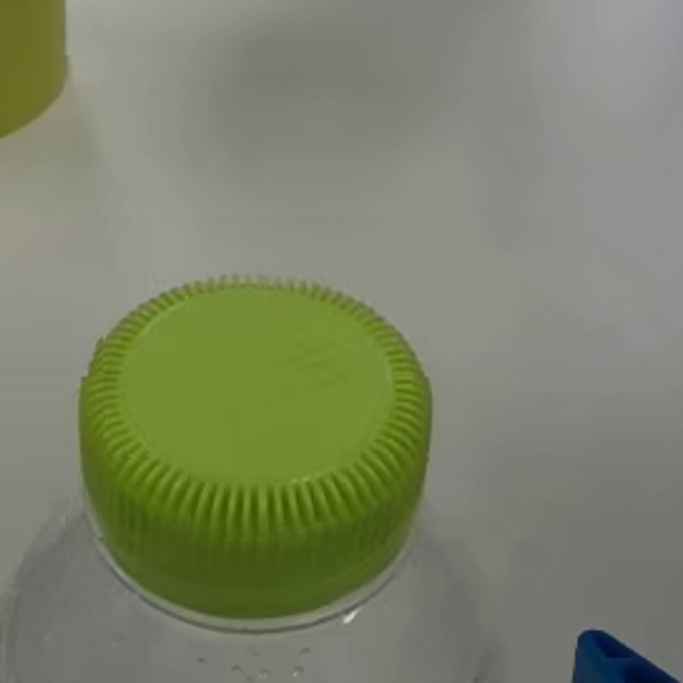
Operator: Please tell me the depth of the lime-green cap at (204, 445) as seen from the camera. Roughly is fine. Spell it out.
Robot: eight centimetres
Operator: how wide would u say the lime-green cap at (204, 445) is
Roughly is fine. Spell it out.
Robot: three centimetres
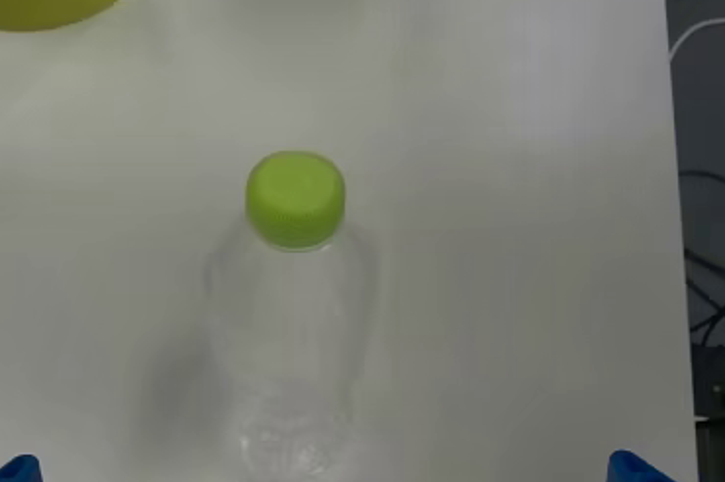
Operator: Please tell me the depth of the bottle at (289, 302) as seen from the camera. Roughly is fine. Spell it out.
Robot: twenty-six centimetres
